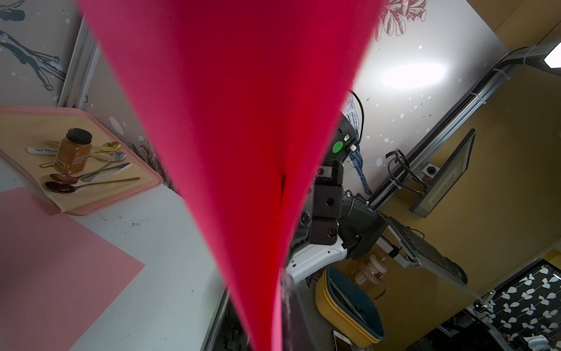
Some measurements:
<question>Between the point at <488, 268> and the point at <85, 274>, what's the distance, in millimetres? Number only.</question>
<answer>1298</answer>
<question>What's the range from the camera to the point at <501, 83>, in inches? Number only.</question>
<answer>21.5</answer>
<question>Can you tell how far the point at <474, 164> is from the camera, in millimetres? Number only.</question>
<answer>677</answer>
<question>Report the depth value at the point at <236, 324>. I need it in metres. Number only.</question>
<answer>0.070</answer>
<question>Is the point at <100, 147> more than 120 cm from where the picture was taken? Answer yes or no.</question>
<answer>no</answer>
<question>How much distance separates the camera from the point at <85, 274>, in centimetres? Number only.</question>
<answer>37.7</answer>
